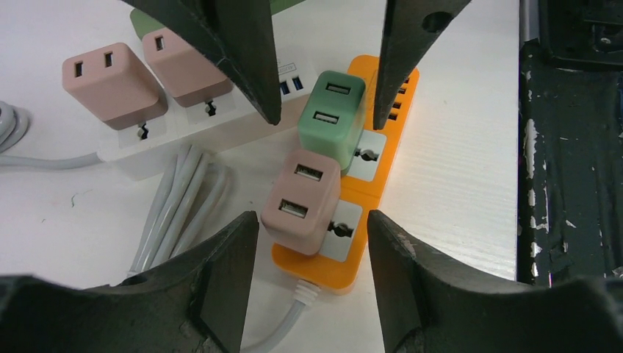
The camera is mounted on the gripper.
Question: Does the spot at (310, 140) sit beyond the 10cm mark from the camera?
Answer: yes

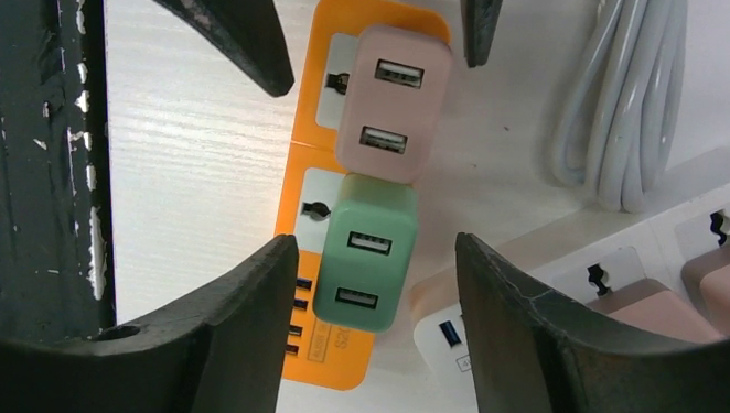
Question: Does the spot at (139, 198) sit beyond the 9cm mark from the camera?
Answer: yes

